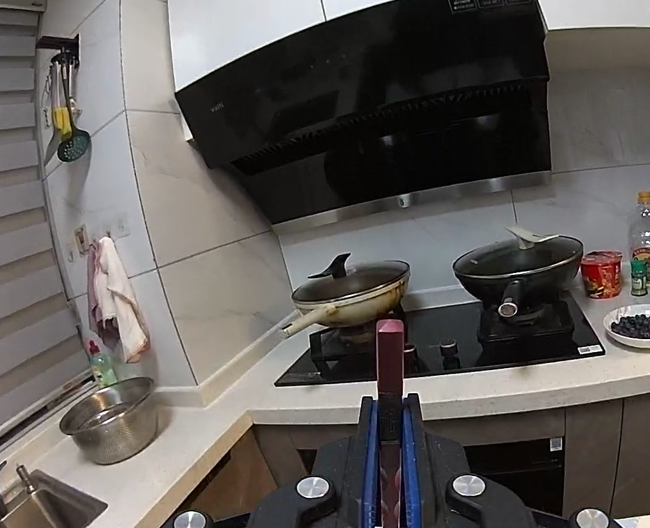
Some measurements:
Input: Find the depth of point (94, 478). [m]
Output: 0.684
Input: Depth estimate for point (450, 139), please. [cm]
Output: 100.2
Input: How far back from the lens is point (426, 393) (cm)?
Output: 72.5
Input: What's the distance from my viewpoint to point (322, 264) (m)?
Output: 1.389
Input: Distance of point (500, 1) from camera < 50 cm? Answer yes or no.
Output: No.
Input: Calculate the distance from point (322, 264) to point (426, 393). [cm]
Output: 73.8
